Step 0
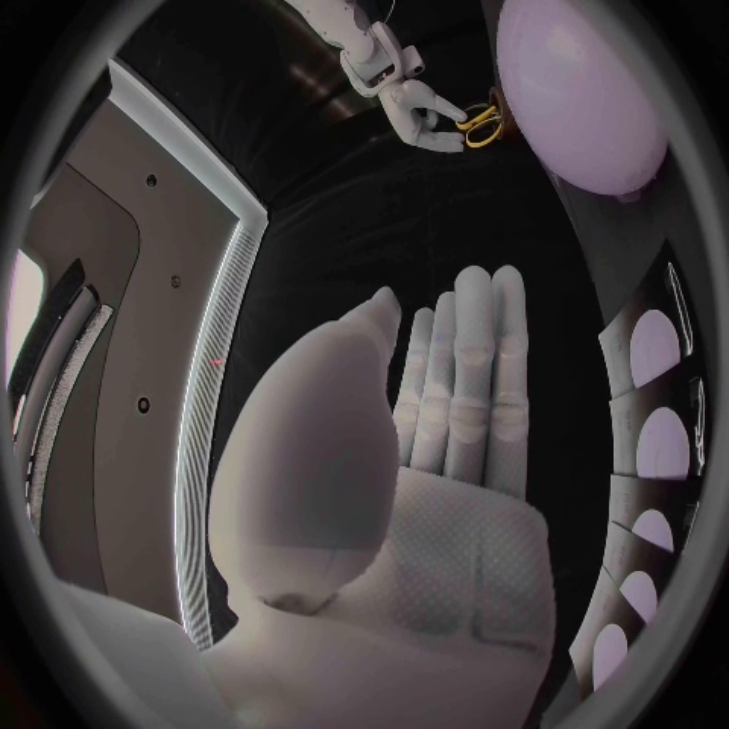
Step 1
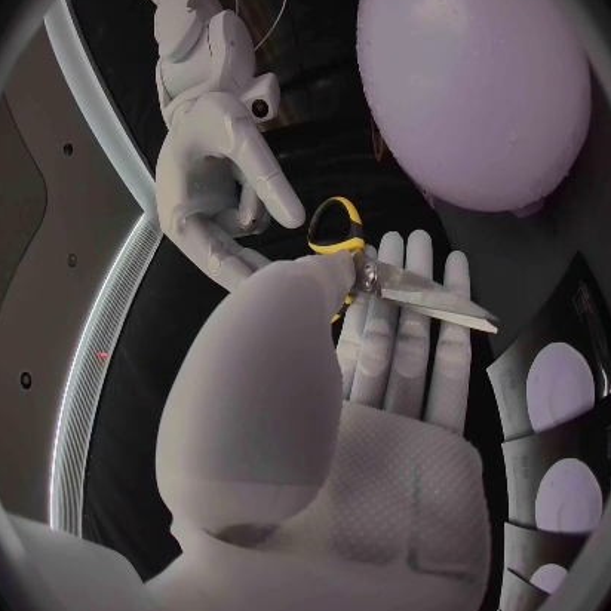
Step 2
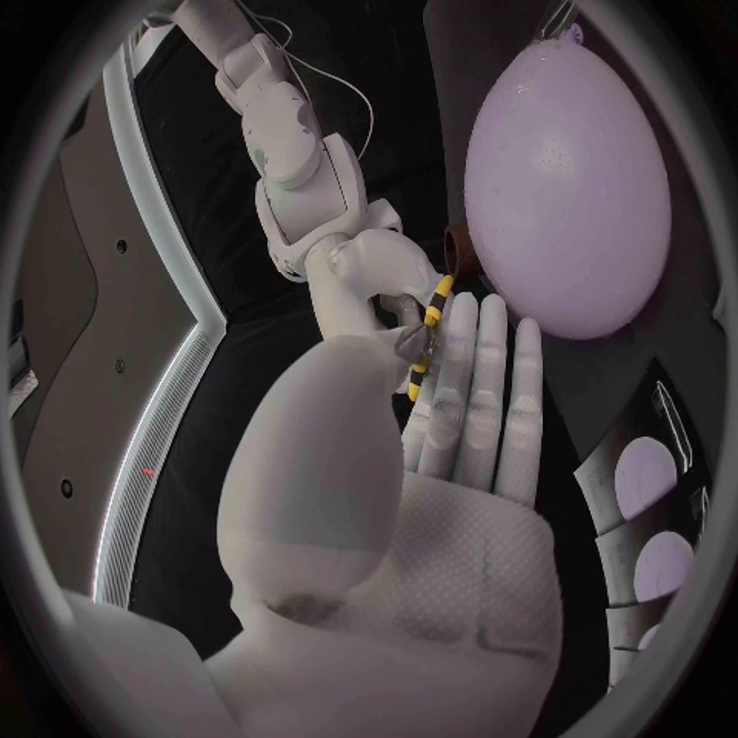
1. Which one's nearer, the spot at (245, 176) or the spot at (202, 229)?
spot at (245, 176)
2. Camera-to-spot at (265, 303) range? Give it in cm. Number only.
135.5
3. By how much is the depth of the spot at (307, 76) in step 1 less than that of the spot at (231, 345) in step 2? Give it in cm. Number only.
52.1
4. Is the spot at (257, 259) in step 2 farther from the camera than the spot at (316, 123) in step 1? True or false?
True.
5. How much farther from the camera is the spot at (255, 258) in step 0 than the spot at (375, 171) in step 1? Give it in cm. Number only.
51.1
